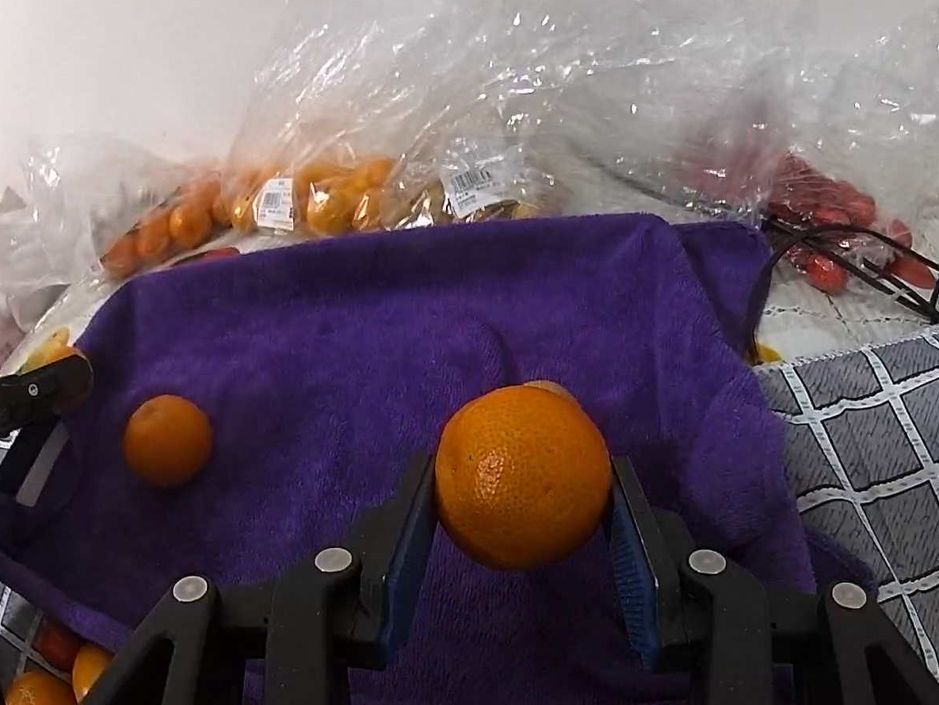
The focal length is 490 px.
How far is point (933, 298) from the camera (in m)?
0.198
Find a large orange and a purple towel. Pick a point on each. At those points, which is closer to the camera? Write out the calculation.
Large orange: at (520, 475), depth ~ 9.6 cm
Purple towel: at (433, 312), depth ~ 22.9 cm
Compare the depths: 9.6 < 22.9
Answer: large orange
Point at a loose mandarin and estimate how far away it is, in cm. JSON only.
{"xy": [167, 441], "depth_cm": 15.1}
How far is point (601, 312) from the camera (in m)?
0.208
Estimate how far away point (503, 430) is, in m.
0.103
